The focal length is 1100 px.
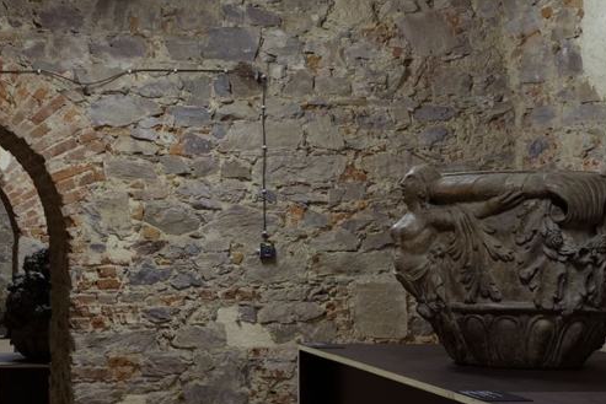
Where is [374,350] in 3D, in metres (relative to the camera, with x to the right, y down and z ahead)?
(0.27, 0.57, 4.24)

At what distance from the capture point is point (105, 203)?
638cm

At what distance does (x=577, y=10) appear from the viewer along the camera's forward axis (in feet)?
20.8

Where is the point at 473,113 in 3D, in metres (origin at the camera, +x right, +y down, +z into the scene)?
(1.05, -0.55, 7.02)

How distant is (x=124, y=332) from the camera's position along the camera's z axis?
6354 mm

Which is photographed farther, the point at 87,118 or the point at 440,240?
the point at 87,118

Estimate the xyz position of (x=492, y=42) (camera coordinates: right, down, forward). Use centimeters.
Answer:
(117, -100, 707)

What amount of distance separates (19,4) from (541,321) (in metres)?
3.99

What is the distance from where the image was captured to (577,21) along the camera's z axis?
6344 mm

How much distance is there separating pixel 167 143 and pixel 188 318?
1052 mm

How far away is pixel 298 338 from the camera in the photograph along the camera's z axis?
6.64m

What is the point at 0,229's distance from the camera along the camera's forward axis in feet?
54.6

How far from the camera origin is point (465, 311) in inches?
143

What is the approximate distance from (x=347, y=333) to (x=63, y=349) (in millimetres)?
1724

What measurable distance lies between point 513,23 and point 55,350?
11.4 feet

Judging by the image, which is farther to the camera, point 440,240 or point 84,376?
point 84,376

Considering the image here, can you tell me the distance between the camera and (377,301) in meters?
6.79

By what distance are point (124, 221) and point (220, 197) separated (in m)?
0.60

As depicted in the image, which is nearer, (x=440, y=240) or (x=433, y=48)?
(x=440, y=240)

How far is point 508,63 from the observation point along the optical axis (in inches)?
277

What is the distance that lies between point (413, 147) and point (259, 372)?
5.51 ft
